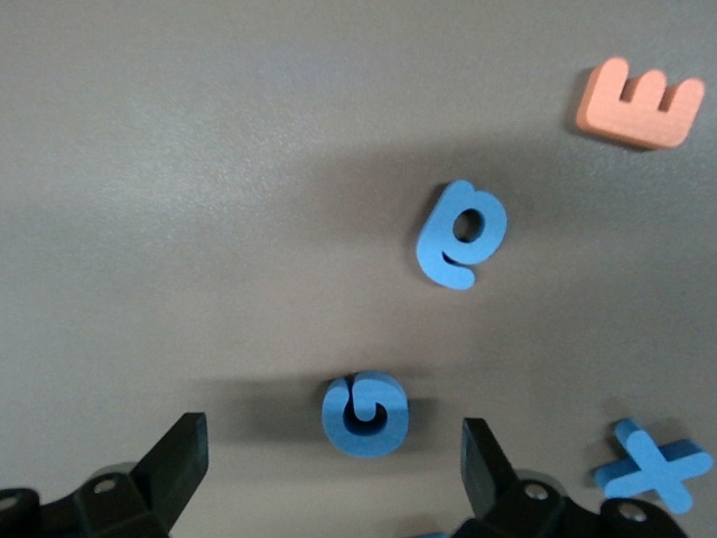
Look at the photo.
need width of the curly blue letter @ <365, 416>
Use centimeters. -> 3.2
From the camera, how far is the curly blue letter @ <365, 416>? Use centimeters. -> 15.9
